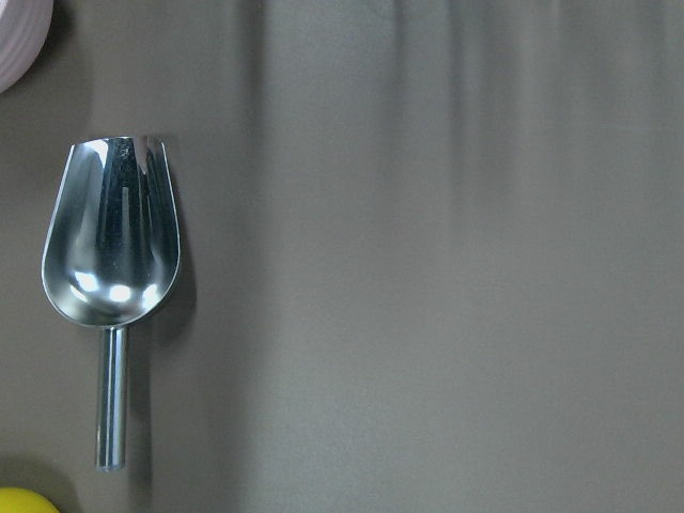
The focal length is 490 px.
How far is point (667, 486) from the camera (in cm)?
38.0
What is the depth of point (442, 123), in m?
0.385
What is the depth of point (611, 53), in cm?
38.5
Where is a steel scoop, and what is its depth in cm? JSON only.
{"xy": [112, 245], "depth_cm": 35.7}
